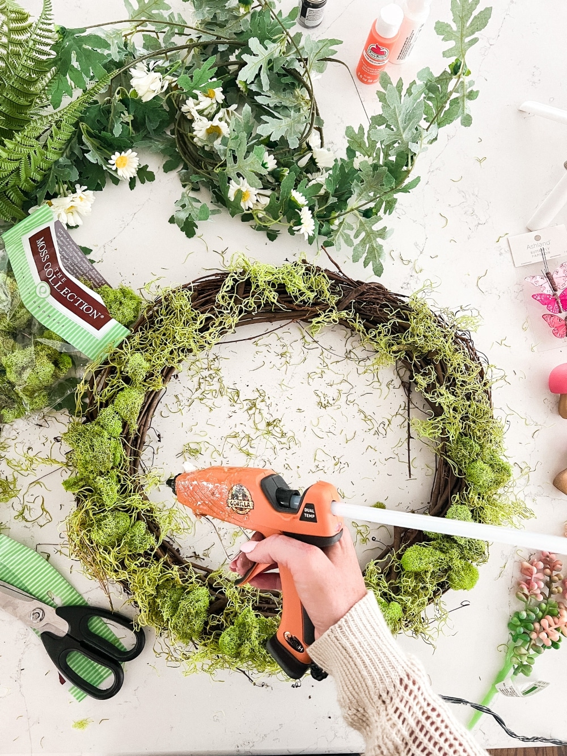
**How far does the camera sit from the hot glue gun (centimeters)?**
57.0 cm

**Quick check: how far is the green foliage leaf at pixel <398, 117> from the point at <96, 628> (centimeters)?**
57.7 cm

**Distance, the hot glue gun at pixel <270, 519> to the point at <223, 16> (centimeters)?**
49.2 cm

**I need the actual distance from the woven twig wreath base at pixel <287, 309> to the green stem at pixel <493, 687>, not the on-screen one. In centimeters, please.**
45.2 cm

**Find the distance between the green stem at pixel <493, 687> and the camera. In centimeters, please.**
73.8 cm

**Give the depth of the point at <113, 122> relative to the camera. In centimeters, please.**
68.3 cm

